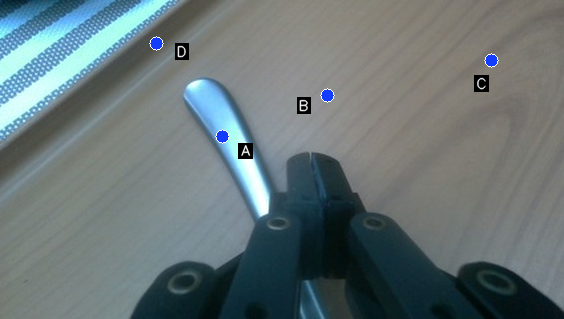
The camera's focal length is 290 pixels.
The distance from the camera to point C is 0.13 m.
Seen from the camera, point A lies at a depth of 0.12 m.
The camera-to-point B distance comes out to 0.13 m.
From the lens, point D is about 0.13 m away.
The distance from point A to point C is 0.13 m.
